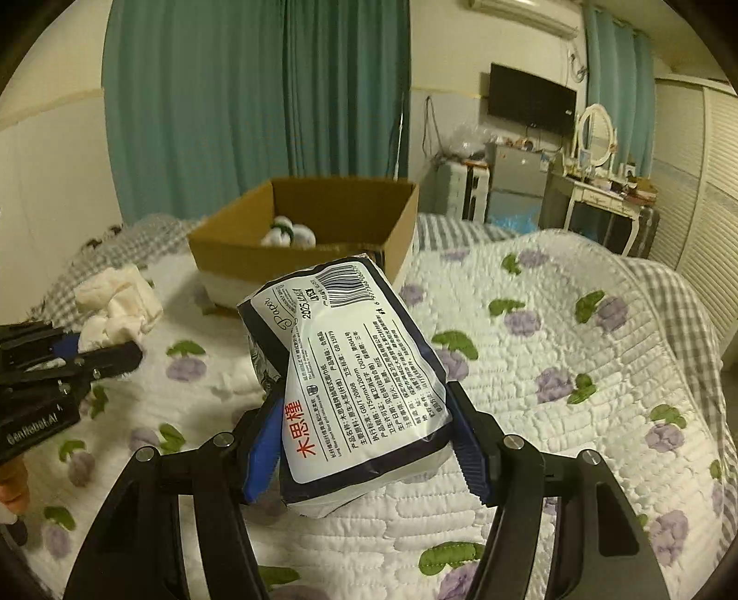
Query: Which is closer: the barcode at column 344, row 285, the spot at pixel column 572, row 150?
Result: the barcode at column 344, row 285
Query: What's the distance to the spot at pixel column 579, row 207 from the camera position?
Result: approx. 1.648 metres
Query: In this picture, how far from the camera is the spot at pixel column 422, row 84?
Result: approx. 1.542 metres
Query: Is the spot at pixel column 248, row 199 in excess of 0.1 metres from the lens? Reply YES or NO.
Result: YES
